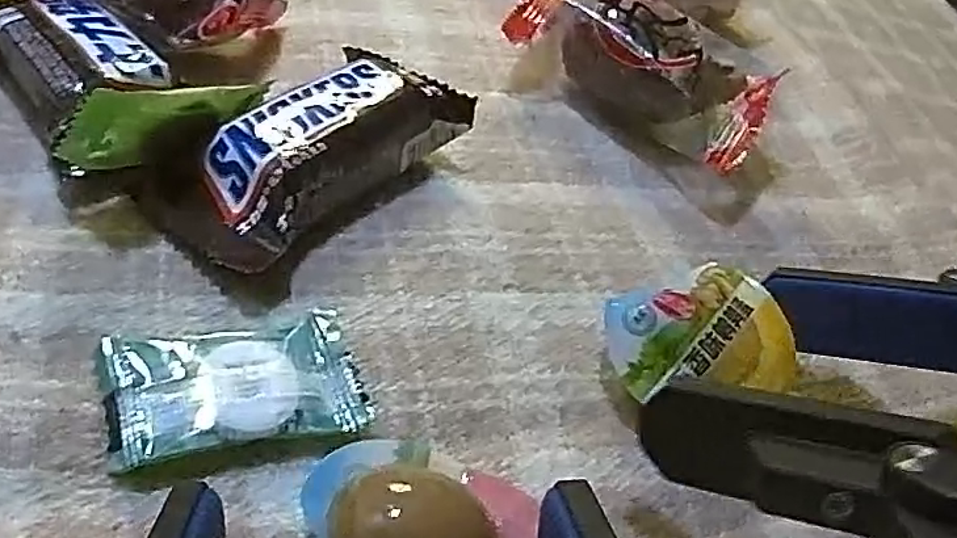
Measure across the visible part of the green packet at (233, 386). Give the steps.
Physical size ≈ 4.6 cm
Endpoints: (104, 405), (359, 369)
Size in the image = √((359 − 104)² + (405 − 369)²) = 258 px
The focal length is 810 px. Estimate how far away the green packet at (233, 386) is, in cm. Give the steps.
Depth = focal length × physical size ÷ size in the image = 810 × 4.6 ÷ 258 = 14.4 cm
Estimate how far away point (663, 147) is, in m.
0.229
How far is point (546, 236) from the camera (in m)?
0.190
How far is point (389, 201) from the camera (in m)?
0.187
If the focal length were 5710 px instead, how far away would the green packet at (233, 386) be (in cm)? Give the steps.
Depth = focal length × physical size ÷ size in the image = 5710 × 4.6 ÷ 258 = 101.8 cm
